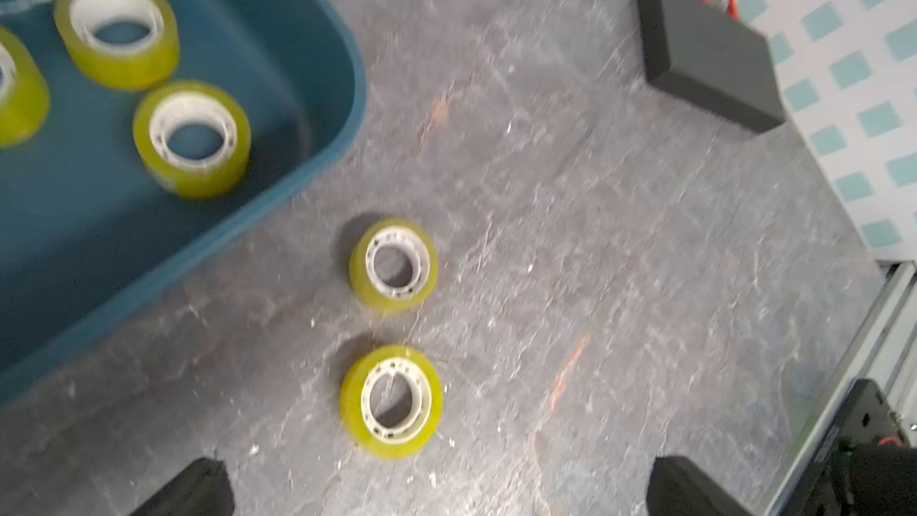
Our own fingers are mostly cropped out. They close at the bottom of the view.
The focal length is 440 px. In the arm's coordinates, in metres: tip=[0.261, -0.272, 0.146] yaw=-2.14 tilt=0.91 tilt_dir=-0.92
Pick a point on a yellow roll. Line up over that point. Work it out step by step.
Yellow roll: at (183, 104)
Spot straight below the gripper: (319, 448)
Error right in the picture ≈ -0.080 m
Error up in the picture ≈ 0.144 m
Picture right, in the arm's axes = (cos(yaw), sin(yaw)) = (cos(-2.14), sin(-2.14)) = (-0.539, -0.842)
Picture up, in the arm's axes = (-sin(yaw), cos(yaw)) = (0.842, -0.539)
Move = error right × picture right + error up × picture up = -0.080 × (-0.539, -0.842) + 0.144 × (0.842, -0.539) = (0.164, -0.010) m
New position = tip + move = (0.261, -0.272) + (0.164, -0.010) = (0.425, -0.282) m
Distance to move = √(0.164² + (-0.010)²) = 0.164 m
Lined up to begin with (within 0.02 m)? 0.164 ≥ 0.02, so no
